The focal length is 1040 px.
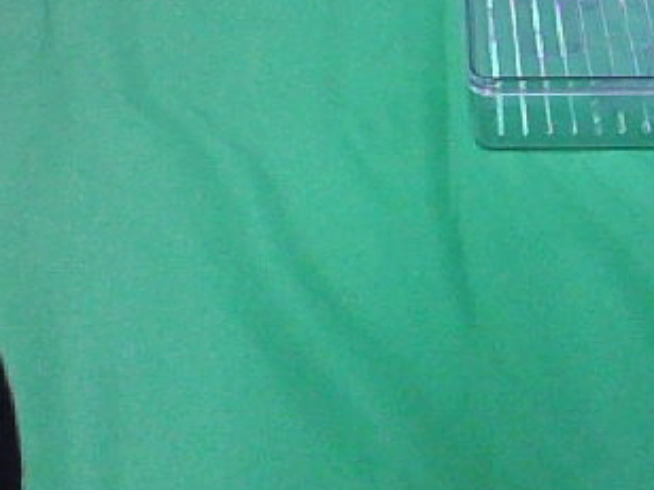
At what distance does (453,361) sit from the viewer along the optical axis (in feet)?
1.297

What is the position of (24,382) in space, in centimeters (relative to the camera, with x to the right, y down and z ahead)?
(-10.8, 4.9, 40.3)

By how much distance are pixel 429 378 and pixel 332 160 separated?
11.1 centimetres

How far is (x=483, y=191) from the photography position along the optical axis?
439 millimetres

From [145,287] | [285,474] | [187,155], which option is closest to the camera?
[285,474]

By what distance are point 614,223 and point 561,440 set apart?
0.099 m

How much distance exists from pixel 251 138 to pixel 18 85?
11.1 cm

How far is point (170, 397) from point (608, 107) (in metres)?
0.214

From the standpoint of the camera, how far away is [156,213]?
0.442 metres

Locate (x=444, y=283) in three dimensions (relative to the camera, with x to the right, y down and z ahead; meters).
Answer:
(0.047, 0.015, 0.415)

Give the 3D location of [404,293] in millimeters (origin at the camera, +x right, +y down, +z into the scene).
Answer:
(30, 19, 414)

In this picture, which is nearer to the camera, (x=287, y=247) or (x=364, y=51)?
(x=287, y=247)

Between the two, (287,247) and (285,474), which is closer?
(285,474)

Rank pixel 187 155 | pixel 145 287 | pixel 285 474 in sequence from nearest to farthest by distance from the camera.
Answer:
pixel 285 474, pixel 145 287, pixel 187 155

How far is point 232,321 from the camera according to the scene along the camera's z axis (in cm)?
41.1

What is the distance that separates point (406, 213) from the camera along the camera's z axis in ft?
1.426

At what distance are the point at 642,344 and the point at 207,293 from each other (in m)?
0.169

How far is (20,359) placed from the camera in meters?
0.409

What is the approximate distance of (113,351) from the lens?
0.408 m

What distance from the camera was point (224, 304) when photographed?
416 mm

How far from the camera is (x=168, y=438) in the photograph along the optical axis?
38.7 centimetres

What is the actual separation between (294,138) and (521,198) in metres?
0.103
